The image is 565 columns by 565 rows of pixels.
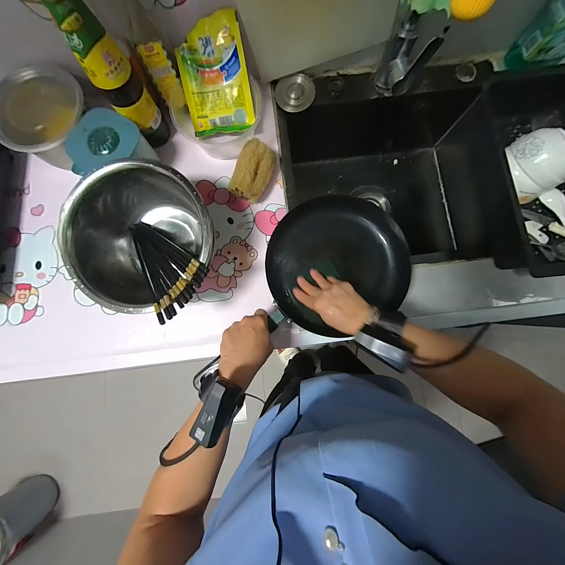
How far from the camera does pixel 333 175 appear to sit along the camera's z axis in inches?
27.51

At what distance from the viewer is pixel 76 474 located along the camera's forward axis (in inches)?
44.02

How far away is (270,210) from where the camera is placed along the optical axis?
0.487m

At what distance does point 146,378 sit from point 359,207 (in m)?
1.439

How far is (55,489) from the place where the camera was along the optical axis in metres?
1.050

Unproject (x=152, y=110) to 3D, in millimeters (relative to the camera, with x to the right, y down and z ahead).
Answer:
(-240, -316, 441)

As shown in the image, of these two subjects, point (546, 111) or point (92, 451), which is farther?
point (92, 451)

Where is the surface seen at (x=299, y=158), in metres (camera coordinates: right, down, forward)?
(0.049, -0.366, 0.711)

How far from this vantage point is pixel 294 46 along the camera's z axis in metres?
0.458

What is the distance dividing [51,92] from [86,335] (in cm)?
103.1

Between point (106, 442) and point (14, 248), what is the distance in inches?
46.16

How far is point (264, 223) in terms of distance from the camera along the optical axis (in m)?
0.483

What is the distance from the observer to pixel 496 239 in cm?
44.9

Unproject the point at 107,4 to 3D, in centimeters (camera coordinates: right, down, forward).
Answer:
(-26.6, -42.3, 36.6)

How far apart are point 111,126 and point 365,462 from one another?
0.586 metres

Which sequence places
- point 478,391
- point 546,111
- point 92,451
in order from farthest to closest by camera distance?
1. point 92,451
2. point 546,111
3. point 478,391

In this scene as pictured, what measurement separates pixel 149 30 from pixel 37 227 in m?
0.417

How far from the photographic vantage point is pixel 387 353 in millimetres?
297

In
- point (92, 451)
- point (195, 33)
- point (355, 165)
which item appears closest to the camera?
point (195, 33)

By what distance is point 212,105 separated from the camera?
0.461m

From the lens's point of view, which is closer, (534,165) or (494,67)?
(534,165)

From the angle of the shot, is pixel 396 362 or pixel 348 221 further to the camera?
pixel 348 221

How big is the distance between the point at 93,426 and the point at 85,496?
0.967ft
